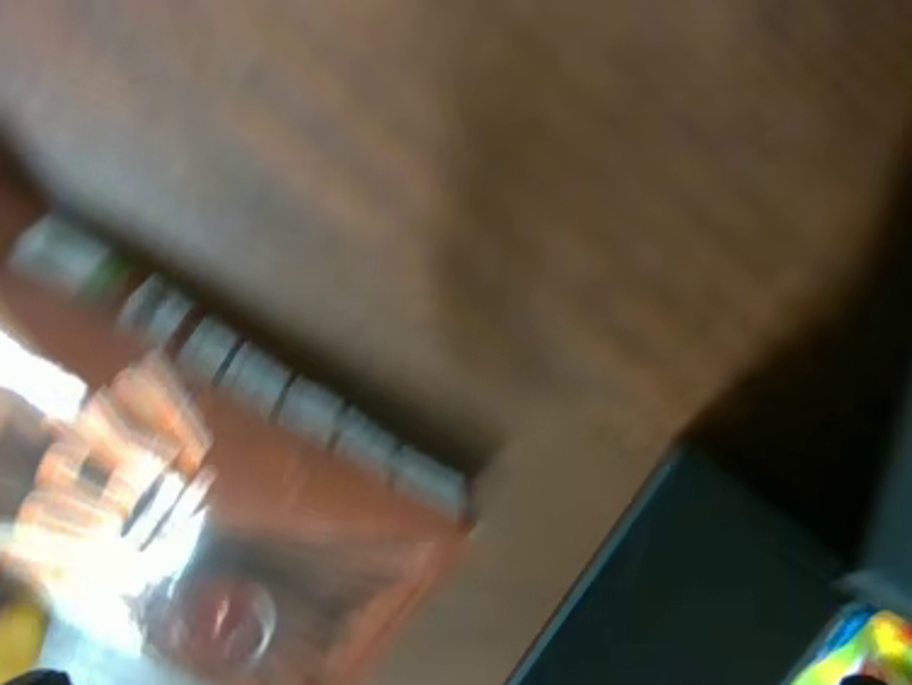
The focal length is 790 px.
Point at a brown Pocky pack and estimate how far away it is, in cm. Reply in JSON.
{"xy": [15, 398], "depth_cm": 16.0}
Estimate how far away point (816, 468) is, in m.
0.228
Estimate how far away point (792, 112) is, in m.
0.193
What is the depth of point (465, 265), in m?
0.196
